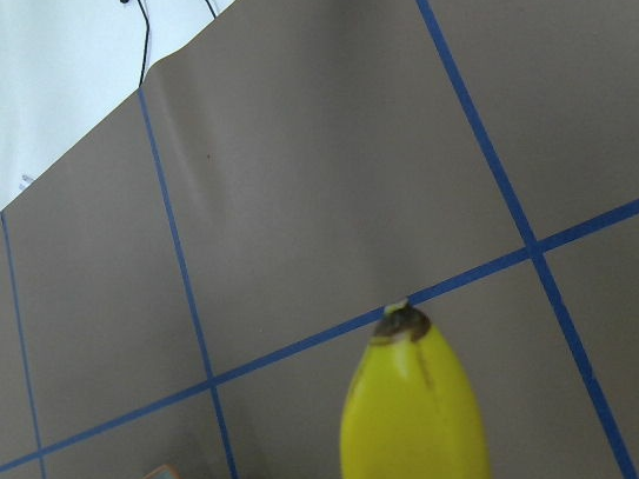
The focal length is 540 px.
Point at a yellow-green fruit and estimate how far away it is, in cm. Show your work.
Pixel: (412, 431)
Endpoints: (346, 401), (476, 401)
Span in the image = 476 - 346 = 130 px
True span: about 3.2 cm
Distance from the camera = focal length * true span / span in the image = 540 * 3.2 / 130 = 13.3 cm
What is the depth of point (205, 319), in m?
0.632
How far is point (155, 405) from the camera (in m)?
0.673
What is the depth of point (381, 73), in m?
0.516
